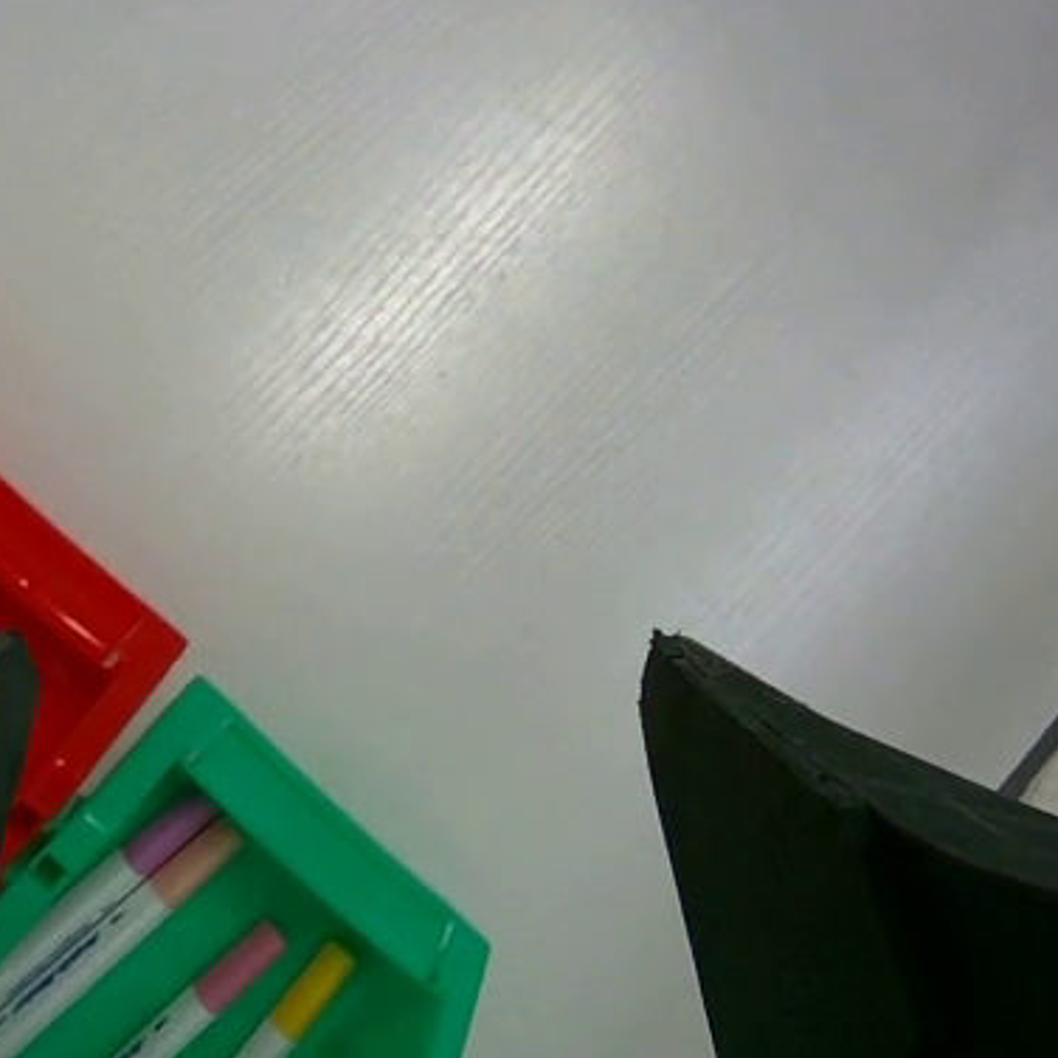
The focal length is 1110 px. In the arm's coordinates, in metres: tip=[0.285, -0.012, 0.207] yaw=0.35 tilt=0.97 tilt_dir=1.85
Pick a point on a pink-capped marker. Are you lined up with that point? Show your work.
Pink-capped marker: pixel (249, 960)
Spot straight below the gripper: (286, 649)
Offset right in the image ≈ -0.013 m
Offset up in the image ≈ -0.093 m
Image right, in the arm's axes = (cos(yaw), sin(yaw)) = (cos(0.35), sin(0.35)) = (0.939, 0.343)
Image up, in the arm's axes = (-sin(yaw), cos(yaw)) = (-0.343, 0.939)
Move = offset right × image right + offset up × image up = -0.013 × (0.939, 0.343) + (-0.093) × (-0.343, 0.939) = (0.020, -0.092) m
Goal = tip + move = (0.285, -0.012) + (0.020, -0.092) = (0.305, -0.104) m
Length of the move = √(0.020² + (-0.092)²) = 0.094 m
Lined up (within 0.02 m)? 0.094 ≥ 0.02, so no
